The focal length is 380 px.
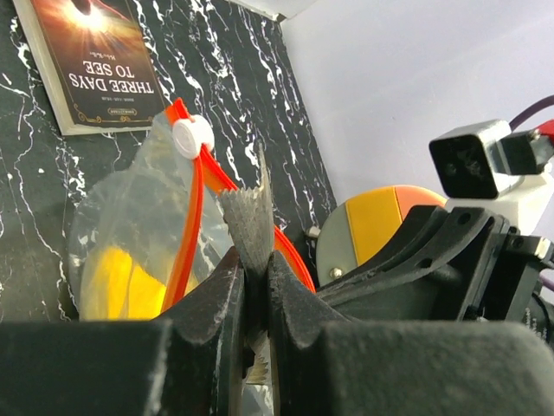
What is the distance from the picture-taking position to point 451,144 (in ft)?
0.747

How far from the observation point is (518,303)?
0.586ft

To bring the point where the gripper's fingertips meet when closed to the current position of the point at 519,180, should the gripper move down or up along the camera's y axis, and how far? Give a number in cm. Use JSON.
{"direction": "up", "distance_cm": 3.5}

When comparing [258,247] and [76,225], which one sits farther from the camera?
[76,225]

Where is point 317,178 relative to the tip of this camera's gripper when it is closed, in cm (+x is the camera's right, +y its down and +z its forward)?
(8.8, -8.0, 60.8)

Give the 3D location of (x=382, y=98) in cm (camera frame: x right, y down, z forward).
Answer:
(21.0, -22.0, 76.1)

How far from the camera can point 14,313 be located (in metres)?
0.285

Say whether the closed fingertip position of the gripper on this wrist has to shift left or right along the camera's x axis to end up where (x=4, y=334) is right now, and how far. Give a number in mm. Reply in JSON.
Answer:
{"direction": "left", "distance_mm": 17}

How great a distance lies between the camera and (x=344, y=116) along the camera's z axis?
809 mm

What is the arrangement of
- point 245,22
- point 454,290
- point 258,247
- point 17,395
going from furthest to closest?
point 245,22 → point 454,290 → point 258,247 → point 17,395

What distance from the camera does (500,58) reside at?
0.645 metres

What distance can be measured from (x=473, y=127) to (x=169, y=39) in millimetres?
442

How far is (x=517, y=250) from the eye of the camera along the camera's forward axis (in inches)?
7.11

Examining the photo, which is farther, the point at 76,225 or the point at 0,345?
the point at 76,225

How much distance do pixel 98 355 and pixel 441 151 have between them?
242mm

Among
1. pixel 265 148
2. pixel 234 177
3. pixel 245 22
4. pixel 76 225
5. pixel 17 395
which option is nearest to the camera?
pixel 17 395

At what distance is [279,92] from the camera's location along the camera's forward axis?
725 mm

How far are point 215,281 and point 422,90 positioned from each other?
71.8 centimetres

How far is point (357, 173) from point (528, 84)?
1.080 feet

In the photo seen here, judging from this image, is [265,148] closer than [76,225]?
No

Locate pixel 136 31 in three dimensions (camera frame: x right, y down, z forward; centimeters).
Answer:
(-17.7, -22.2, 46.3)

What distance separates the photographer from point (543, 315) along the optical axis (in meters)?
0.201

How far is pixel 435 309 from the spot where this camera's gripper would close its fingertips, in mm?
101

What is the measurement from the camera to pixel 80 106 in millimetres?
360

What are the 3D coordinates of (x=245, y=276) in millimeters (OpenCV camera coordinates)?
(-10, 22, 121)

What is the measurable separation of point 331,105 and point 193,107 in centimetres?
39.1

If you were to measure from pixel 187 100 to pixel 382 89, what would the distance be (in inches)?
16.70
